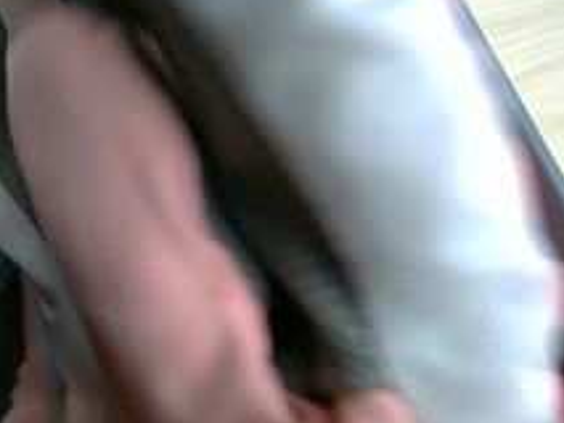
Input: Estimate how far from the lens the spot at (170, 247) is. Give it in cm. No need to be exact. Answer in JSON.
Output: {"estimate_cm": 6}
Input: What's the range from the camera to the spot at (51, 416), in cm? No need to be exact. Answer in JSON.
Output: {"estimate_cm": 14}
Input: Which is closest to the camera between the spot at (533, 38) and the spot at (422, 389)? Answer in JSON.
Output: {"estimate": "spot at (422, 389)"}
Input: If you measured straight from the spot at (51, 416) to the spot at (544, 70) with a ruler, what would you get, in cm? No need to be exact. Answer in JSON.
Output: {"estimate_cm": 30}
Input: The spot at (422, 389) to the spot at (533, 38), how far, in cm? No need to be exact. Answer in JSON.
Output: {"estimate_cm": 32}
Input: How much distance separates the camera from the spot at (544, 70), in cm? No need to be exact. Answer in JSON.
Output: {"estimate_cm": 34}
